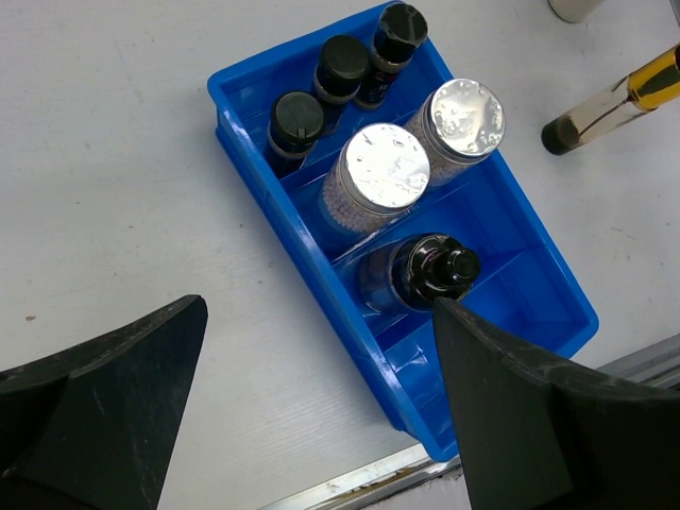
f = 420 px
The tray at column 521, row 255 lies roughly 12 inches from the fingertips.
